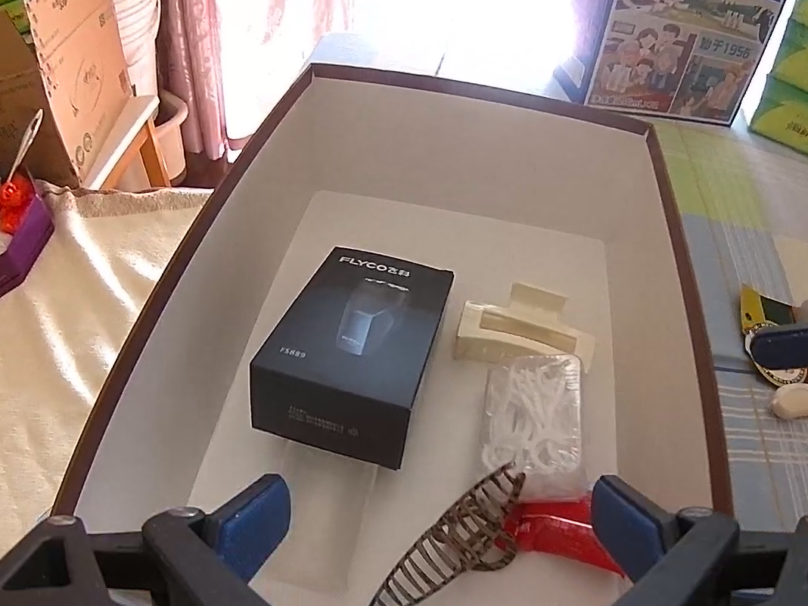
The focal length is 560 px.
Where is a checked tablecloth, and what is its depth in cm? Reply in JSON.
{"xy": [756, 220], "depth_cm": 49.9}
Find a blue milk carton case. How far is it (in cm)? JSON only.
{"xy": [685, 8], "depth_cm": 47.1}
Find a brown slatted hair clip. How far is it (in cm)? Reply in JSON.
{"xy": [454, 549], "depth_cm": 25.3}
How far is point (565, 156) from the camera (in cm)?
38.3
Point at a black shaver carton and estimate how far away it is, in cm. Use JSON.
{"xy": [352, 360], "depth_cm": 26.6}
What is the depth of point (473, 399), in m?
0.339
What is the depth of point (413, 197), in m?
0.432
